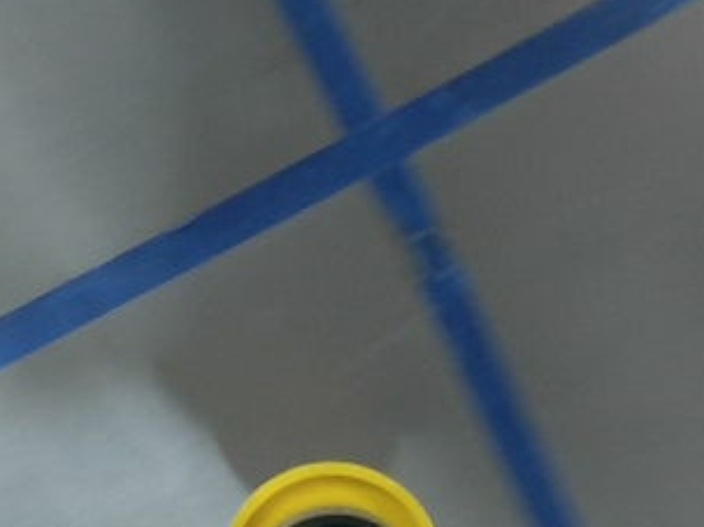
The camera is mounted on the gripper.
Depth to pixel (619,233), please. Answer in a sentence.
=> Pixel (619,233) sits about 9.1 inches away.
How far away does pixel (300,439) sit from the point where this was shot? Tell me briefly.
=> 9.2 inches.
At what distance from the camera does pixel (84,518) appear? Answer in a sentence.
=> I'd estimate 9.3 inches.
